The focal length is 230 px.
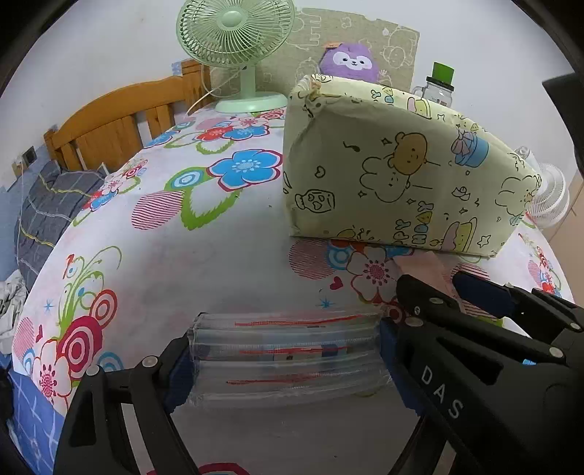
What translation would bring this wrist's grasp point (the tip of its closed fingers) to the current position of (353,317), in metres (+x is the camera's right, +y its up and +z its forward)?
(0.029, 0.004, -0.026)

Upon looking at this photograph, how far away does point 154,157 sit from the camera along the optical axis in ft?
0.85

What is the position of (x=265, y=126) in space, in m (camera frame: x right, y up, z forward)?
(-0.047, 0.209, 0.322)

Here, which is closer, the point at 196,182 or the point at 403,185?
the point at 403,185

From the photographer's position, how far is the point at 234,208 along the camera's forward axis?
7.17 inches

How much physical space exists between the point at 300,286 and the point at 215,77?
25.47 inches

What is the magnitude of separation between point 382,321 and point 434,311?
0.03 meters

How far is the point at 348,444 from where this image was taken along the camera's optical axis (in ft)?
0.26

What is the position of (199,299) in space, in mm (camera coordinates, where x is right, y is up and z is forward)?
(-58, -27, 128)

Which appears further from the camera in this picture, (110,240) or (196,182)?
(196,182)

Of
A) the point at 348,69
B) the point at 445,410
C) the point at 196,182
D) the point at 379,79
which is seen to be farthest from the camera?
the point at 379,79

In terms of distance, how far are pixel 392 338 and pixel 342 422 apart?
51mm

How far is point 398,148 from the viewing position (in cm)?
9.3

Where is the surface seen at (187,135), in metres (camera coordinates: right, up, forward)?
(-0.180, 0.202, 0.310)

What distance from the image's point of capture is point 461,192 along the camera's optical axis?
0.11 meters

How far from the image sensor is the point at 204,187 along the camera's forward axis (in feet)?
0.67

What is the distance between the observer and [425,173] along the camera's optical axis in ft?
0.33

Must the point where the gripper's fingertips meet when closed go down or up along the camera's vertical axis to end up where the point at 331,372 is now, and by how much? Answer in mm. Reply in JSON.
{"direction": "down", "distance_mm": 19}

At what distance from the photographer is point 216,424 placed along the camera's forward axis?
0.08 meters

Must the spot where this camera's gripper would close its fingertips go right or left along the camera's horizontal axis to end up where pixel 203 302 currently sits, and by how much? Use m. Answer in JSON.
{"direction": "left", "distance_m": 0.055}

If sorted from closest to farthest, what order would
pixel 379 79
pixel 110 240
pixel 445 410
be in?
1. pixel 445 410
2. pixel 110 240
3. pixel 379 79

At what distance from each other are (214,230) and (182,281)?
49 millimetres

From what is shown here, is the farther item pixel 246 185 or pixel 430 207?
pixel 246 185

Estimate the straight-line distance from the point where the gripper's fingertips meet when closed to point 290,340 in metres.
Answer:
0.04

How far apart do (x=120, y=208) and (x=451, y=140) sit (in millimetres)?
286

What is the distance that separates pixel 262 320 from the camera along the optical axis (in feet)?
0.32

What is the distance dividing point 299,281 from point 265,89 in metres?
0.59
